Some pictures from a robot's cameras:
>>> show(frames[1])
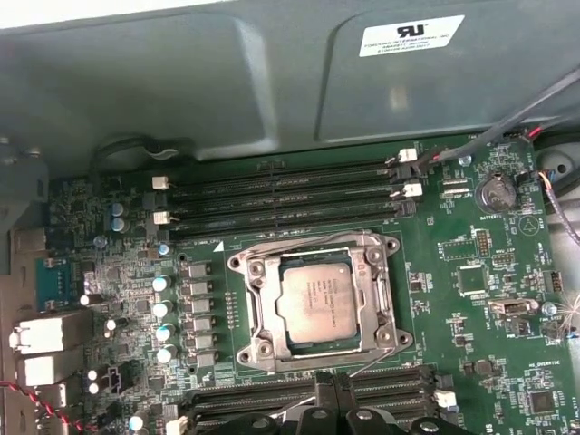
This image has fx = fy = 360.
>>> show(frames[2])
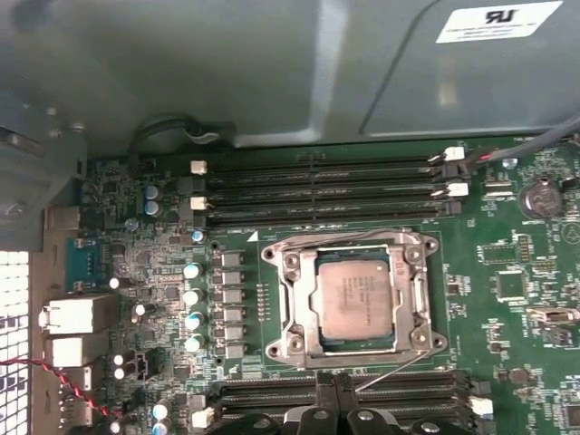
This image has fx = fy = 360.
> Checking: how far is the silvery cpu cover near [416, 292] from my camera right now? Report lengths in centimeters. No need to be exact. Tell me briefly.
It's about 20 cm away.
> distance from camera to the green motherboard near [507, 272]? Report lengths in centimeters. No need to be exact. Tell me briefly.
Roughly 21 cm from the viewpoint.
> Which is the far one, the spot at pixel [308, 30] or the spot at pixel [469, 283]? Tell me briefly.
The spot at pixel [469, 283] is the more distant one.
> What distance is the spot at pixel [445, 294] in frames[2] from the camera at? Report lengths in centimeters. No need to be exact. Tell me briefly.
It's about 21 cm away.
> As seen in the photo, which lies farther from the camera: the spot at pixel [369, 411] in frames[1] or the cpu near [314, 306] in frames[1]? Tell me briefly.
The cpu near [314, 306] in frames[1] sits farther back.
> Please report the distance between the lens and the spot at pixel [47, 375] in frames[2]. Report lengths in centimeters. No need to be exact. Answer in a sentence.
The camera is 18 cm from the spot at pixel [47, 375] in frames[2].
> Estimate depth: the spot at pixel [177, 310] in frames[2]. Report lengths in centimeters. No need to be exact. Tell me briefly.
Close to 21 cm.
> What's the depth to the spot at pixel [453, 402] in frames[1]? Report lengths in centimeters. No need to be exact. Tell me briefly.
19 cm, roughly.
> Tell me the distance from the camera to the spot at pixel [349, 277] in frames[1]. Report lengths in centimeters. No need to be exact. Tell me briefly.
That's 21 cm.
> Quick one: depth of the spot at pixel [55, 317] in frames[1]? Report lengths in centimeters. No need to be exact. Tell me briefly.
Approximately 19 cm.
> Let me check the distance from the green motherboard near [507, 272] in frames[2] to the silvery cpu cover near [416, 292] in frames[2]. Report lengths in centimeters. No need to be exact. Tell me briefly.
6 cm
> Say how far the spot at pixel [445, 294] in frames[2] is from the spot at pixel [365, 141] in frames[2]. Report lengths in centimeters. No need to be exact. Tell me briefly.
Estimated: 10 cm.
